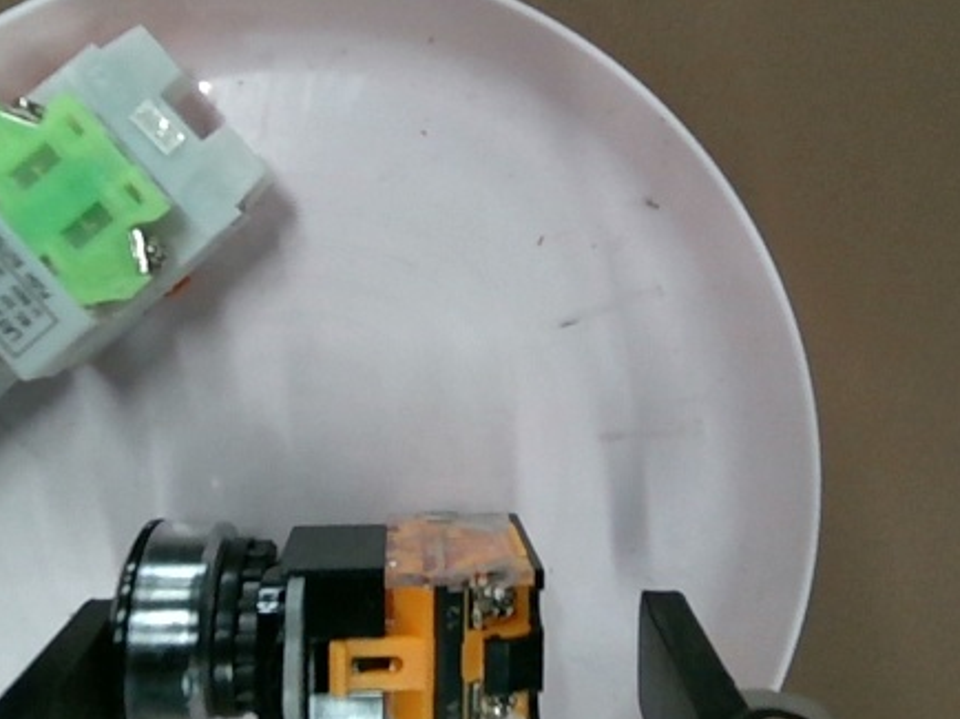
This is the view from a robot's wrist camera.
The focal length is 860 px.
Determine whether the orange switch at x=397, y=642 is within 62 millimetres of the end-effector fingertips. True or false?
True.
